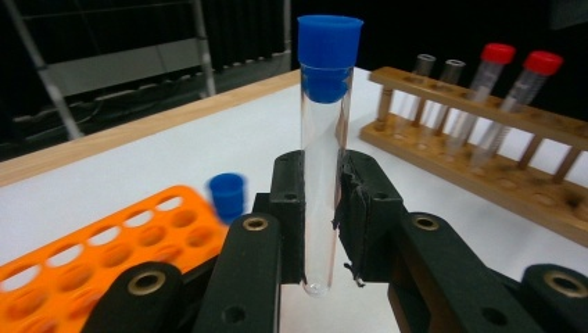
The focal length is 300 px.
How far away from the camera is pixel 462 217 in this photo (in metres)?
0.275

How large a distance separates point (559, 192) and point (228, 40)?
90.76 inches

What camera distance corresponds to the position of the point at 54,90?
132.6 cm

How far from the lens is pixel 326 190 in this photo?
84 millimetres

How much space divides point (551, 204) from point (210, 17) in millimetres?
2241

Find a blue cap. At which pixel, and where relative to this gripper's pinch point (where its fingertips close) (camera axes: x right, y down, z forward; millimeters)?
[329,45], offset (-2, -33, -51)

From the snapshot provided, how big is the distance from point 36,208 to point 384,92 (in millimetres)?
371

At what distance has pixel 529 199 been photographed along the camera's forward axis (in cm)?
27.4

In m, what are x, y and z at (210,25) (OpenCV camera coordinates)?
(-0.588, -0.990, 2.098)

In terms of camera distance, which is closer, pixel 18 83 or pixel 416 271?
pixel 416 271

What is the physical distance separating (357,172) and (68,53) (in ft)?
6.370

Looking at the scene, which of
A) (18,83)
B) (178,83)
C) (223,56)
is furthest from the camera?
(223,56)

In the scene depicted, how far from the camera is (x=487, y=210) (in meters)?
0.282

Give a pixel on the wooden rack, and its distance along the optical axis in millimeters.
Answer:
(486, 181), 294 millimeters

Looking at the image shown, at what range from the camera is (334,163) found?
8.0 cm

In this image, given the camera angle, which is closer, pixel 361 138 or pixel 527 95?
pixel 527 95

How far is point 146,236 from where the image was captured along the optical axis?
0.196 m

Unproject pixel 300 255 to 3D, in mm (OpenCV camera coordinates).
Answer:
(2, 26, 87)

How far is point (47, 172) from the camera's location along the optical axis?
1.063 ft
